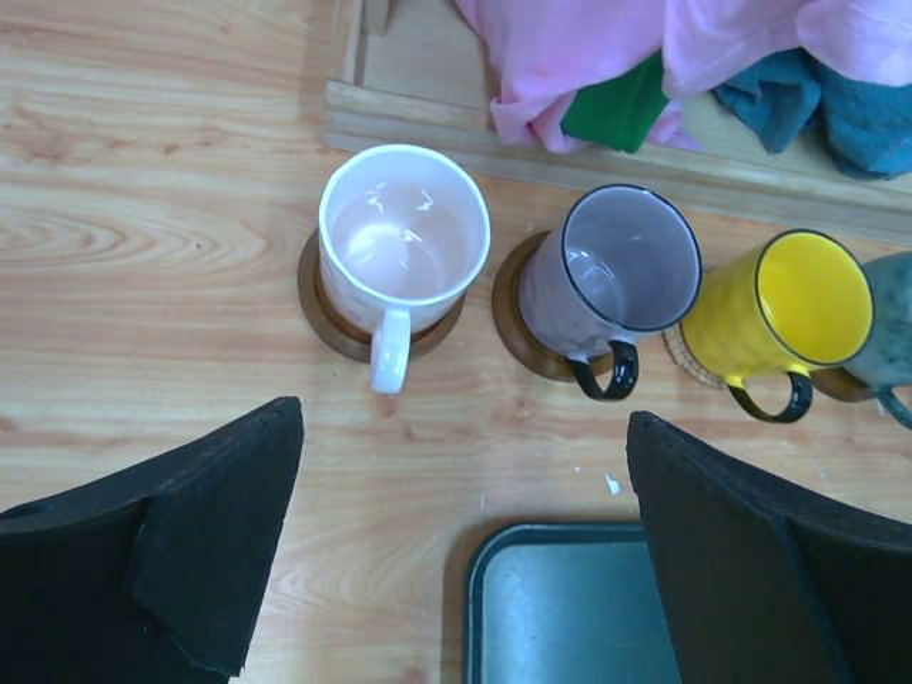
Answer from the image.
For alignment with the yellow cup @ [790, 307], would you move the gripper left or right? Right
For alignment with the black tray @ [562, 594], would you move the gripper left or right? Right
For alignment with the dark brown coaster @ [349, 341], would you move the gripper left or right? Left
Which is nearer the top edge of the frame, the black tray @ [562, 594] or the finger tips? The finger tips
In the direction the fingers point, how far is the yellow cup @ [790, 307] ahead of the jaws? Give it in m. Roughly 0.197 meters
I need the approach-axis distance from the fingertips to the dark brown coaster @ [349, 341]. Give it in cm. Roughly 14.3 centimeters
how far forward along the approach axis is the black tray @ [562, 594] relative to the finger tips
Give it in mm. Roughly 26 millimeters
